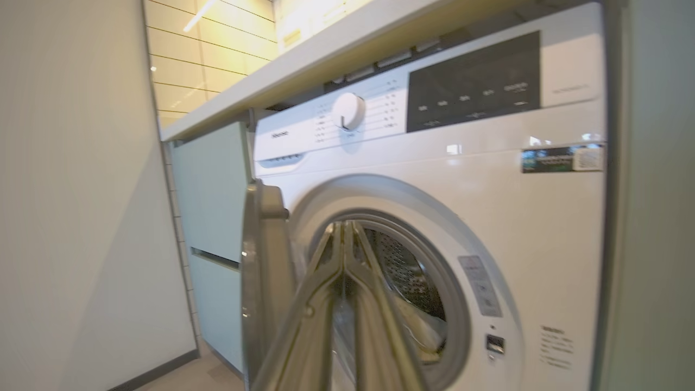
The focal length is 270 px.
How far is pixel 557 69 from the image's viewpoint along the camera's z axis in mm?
243

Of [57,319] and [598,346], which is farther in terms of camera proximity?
[57,319]

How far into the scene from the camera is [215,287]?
950 mm

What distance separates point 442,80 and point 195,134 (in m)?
0.87

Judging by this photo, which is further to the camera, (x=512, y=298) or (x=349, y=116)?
(x=349, y=116)

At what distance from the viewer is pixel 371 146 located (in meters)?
0.40

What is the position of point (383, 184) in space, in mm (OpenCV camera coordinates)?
(57, -15, 396)

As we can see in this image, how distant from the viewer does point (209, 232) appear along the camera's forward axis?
35.10 inches

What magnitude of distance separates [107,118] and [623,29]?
1.24 meters

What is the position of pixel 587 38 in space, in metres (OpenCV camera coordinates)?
(0.221, -0.141, 0.226)

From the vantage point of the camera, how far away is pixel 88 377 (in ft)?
2.84

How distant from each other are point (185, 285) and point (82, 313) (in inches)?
12.67

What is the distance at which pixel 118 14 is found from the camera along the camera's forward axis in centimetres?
86.8

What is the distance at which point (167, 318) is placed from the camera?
1.02 metres

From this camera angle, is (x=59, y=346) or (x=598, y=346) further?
(x=59, y=346)

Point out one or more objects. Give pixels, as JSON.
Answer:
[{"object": "drum", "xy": [401, 266]}]

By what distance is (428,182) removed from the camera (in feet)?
1.13

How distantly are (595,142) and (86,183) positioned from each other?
1.27 meters
